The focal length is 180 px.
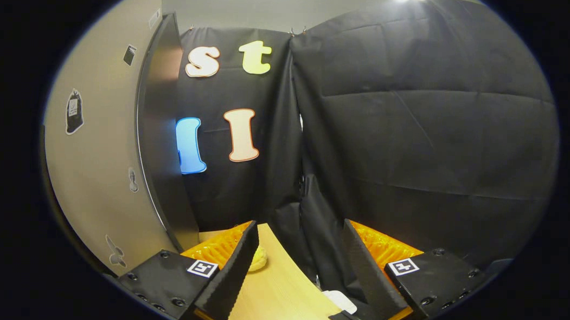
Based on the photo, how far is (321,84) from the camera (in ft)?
2.313

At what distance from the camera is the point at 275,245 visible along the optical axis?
0.681m

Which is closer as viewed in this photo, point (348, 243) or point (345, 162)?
point (348, 243)

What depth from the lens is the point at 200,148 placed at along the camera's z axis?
2.522 feet

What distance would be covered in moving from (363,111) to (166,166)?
2.181 ft

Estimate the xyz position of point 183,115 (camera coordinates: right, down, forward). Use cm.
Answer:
(-48.0, -22.4, 68.6)

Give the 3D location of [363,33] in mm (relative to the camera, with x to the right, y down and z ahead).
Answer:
(314, -600, 482)

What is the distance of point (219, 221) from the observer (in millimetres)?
870

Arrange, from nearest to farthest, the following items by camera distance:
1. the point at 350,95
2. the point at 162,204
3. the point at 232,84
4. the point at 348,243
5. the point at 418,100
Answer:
the point at 348,243
the point at 162,204
the point at 418,100
the point at 350,95
the point at 232,84

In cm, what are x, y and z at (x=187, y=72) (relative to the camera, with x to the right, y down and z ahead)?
(-48.3, -46.3, 64.3)

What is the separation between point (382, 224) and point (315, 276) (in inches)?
27.30

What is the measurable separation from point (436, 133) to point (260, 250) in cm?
73.3

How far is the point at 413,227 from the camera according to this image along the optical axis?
0.453 meters

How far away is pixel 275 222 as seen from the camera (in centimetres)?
99.9

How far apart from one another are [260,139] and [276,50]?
0.632 meters

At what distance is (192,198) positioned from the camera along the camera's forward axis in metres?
0.778

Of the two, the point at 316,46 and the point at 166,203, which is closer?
the point at 166,203

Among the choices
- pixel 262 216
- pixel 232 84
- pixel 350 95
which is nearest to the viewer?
pixel 350 95

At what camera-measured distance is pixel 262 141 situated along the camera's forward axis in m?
0.923

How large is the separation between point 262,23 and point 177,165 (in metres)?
1.085

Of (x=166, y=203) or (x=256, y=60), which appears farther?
(x=256, y=60)

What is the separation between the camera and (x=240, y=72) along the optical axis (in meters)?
0.802

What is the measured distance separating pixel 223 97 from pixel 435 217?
107.5 cm
